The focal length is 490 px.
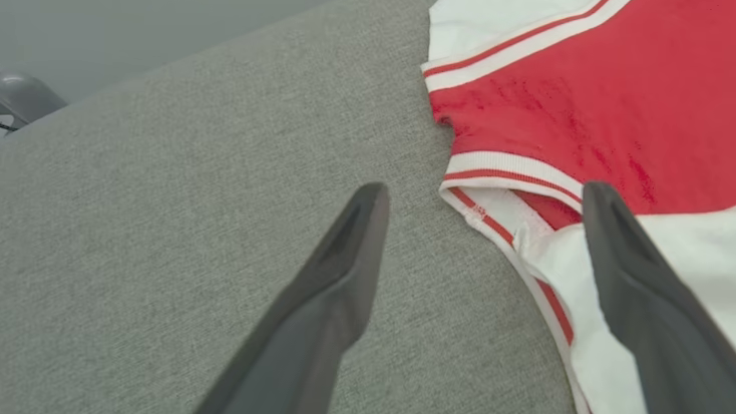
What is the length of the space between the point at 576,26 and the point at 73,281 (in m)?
0.28

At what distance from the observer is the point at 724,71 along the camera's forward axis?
20.8 centimetres

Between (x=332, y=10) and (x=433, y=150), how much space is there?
0.15 m

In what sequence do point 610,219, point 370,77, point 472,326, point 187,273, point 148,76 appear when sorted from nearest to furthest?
point 610,219
point 472,326
point 187,273
point 370,77
point 148,76

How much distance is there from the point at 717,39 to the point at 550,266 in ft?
0.55

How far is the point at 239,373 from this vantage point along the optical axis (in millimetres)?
72

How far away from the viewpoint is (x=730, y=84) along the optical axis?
0.20 meters

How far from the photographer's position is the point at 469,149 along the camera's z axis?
0.20 m

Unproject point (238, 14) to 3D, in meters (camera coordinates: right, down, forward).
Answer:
(-0.140, -0.213, 0.554)

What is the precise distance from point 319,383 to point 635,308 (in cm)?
5.0

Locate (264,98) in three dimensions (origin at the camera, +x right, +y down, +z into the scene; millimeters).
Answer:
(-57, -62, 285)

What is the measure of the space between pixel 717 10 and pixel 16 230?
39.1 cm

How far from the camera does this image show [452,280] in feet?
0.67

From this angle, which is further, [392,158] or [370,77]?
[370,77]

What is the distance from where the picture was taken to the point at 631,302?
0.243 feet

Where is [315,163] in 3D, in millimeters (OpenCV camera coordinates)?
(-25, -22, 251)

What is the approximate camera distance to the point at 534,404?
0.577ft

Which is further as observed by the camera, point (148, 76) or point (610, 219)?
point (148, 76)

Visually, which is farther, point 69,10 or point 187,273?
point 69,10

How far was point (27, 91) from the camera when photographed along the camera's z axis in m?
0.58

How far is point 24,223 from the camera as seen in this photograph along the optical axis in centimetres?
28.9

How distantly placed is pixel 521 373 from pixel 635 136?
0.384ft

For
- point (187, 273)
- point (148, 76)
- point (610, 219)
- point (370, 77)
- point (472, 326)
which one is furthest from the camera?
point (148, 76)
